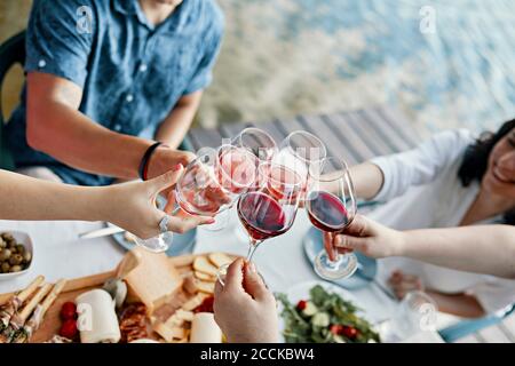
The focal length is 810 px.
Determine whether the wine glass near 332,213 is wider than 0.2 m. Yes or no?
Answer:
No
Does the block of cheese near 152,279 fit in 0.07 m of space side to side? Yes or no?
Answer:
No
Measure how far the wine glass near 332,213 and the salad greens near 324,320 are from each other. Answer in meters.
Answer:
About 0.24 m
What's the depth to the wine glass near 332,213 in meters?
Answer:
About 1.26 m
What is the true length of the wine glass near 332,213, not its size in pixels in meters?
Answer:
About 0.19 m
